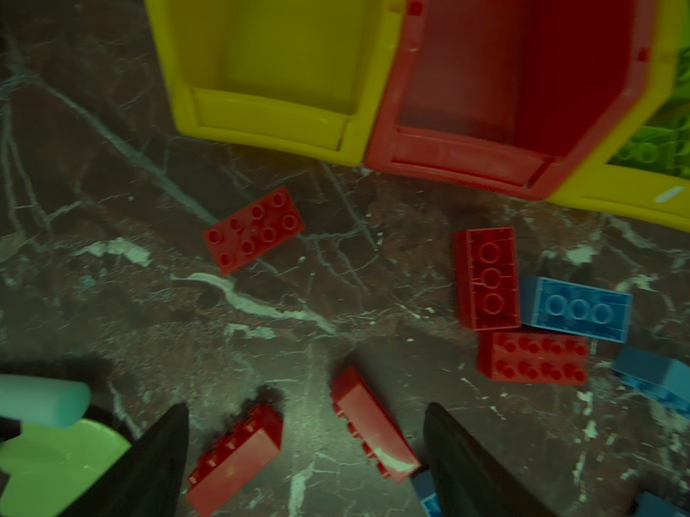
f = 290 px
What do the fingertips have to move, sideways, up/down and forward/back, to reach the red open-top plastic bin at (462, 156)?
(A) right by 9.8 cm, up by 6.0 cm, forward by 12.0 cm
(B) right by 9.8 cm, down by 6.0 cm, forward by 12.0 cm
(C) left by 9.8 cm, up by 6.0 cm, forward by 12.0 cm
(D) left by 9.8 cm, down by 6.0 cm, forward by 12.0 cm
A
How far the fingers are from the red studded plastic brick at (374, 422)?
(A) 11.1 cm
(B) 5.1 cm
A
